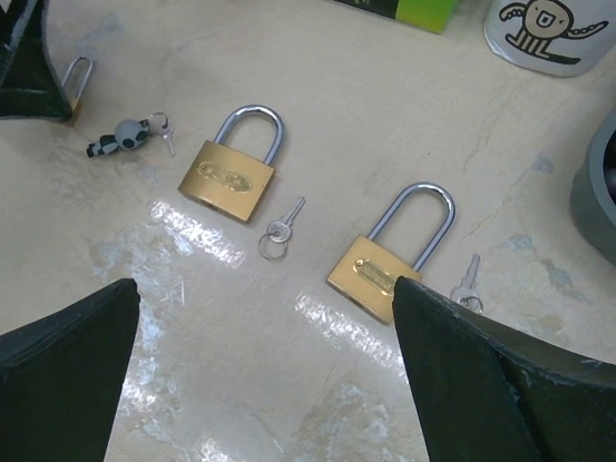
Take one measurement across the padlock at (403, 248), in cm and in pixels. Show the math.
True span ~ 4.7 cm
Opposite edges: (373, 227), (424, 263)
Apparent span = sqrt((424 - 373)**2 + (263 - 227)**2) = 62 px
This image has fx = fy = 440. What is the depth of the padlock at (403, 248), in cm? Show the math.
Distance from the camera = focal length * true span / apparent span = 440 * 4.7 / 62 = 33.4 cm
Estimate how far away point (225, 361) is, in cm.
33.7
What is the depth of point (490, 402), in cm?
8.3
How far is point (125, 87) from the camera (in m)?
0.413
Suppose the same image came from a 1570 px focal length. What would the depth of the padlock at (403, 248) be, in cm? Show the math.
Distance from the camera = focal length * true span / apparent span = 1570 * 4.7 / 62 = 119.0 cm
